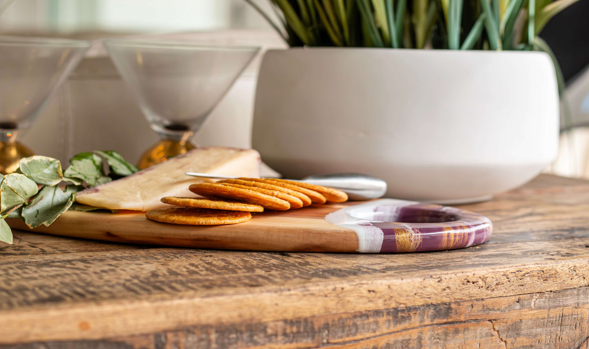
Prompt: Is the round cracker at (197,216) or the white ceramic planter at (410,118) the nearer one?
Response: round cracker

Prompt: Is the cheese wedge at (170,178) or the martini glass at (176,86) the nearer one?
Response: cheese wedge

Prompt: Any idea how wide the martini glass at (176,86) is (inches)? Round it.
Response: 4

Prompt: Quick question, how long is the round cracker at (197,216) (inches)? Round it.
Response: 2

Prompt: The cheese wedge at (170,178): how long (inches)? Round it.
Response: 4

